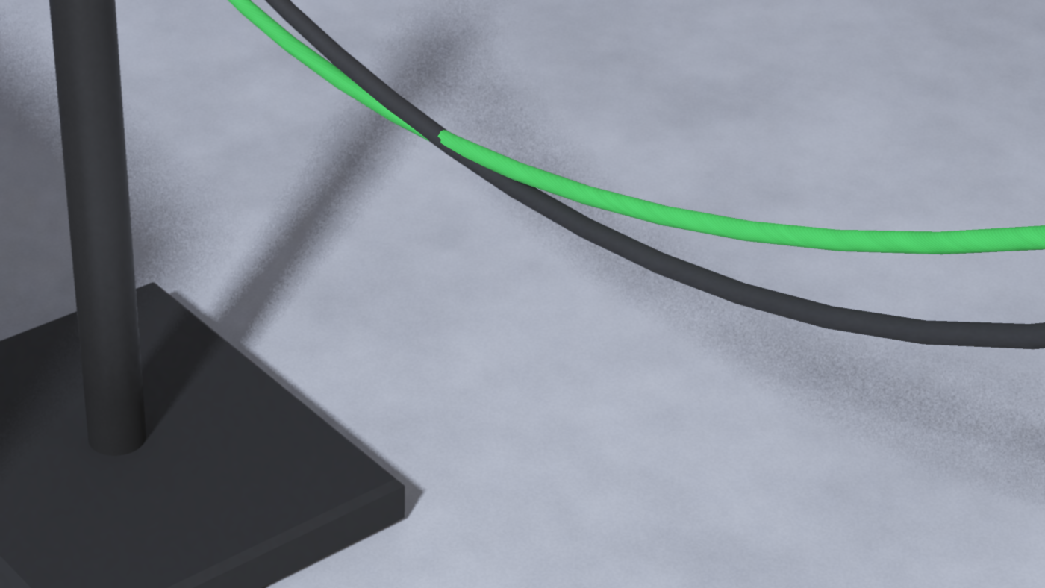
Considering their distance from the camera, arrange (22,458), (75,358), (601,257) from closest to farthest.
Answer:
(22,458) < (75,358) < (601,257)

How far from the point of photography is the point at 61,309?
0.679 metres

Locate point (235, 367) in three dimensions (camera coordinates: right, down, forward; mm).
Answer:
(-83, 21, 631)

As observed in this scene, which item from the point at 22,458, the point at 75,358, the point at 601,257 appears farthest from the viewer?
the point at 601,257

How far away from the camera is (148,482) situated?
586mm

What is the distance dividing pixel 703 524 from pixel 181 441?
145mm

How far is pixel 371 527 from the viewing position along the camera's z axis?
591 millimetres

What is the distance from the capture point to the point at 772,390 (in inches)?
25.89

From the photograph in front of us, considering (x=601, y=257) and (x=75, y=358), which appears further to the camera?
(x=601, y=257)

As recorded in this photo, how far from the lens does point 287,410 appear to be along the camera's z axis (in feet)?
2.019

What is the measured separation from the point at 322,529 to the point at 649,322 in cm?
15.1

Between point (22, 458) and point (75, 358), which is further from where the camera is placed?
point (75, 358)

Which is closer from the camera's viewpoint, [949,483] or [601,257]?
[949,483]

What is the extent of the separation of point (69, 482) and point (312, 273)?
0.140 metres

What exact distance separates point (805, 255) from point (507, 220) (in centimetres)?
9.9

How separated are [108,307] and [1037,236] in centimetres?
31.2

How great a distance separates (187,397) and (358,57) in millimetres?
241

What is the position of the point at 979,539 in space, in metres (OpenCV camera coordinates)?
(0.126, 0.068, 0.603)

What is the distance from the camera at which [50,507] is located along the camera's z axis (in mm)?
576

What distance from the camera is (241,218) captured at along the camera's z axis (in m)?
0.727

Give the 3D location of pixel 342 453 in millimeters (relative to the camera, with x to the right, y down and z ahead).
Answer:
(-49, 44, 600)

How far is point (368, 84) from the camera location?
17.29 inches

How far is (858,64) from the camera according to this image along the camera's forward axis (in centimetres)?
83.7
